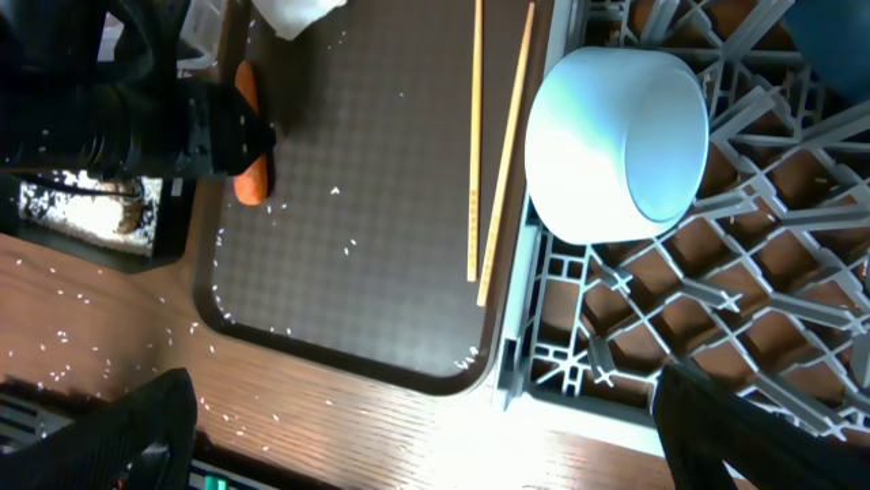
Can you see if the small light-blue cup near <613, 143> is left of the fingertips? No
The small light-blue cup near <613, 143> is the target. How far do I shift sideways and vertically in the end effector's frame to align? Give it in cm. 8.8 centimetres to the right, 2.6 centimetres up.
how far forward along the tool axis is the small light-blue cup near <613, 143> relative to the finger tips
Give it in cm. Approx. 14.3 centimetres.
